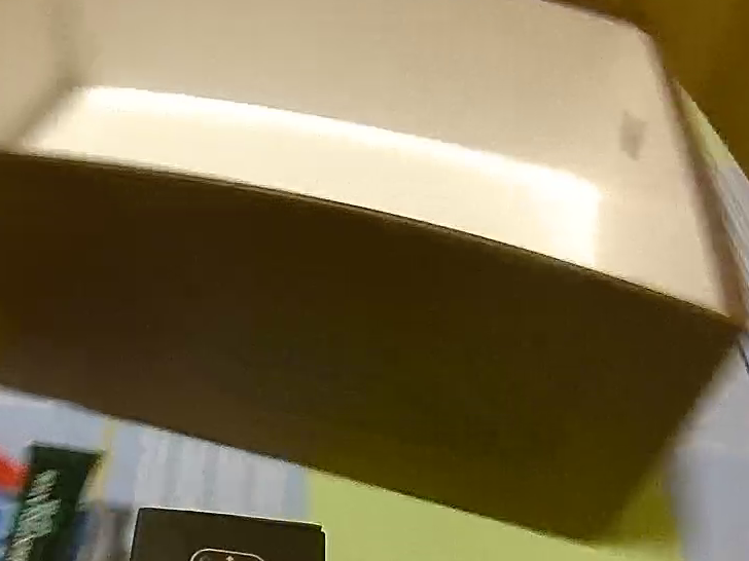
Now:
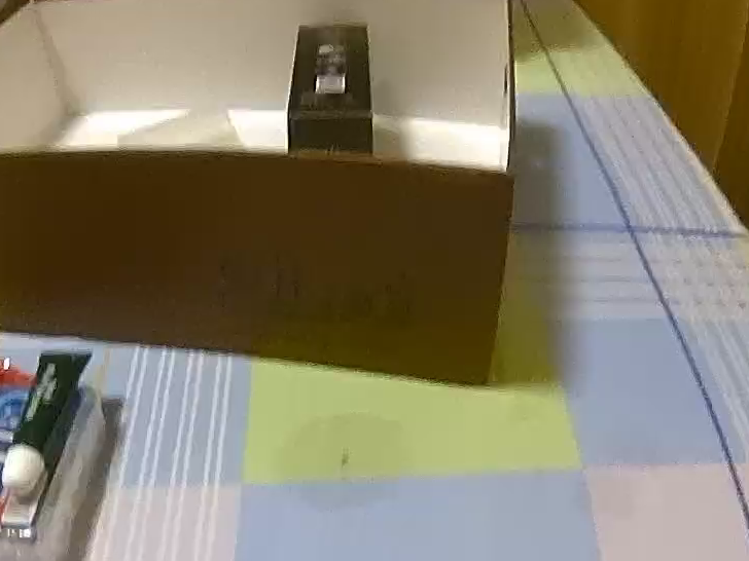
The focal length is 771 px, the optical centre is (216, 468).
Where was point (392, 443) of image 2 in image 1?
out of view
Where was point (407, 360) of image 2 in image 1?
[516, 503]
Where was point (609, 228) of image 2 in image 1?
hidden
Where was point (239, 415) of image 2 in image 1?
hidden
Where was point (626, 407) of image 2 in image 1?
out of view
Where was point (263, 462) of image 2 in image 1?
out of view
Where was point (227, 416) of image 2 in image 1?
hidden
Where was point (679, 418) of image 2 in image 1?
out of view
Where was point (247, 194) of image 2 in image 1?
[375, 275]
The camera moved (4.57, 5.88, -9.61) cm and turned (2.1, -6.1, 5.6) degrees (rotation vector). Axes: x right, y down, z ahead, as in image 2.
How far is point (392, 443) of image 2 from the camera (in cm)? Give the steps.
Match in image 1: out of view, so can't triangulate
Depth by eye ≈ 32.7 cm
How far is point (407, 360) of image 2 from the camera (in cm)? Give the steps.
Match in image 1: (516, 503)
Lens distortion: too large to triangulate
Depth by eye ≈ 33.7 cm
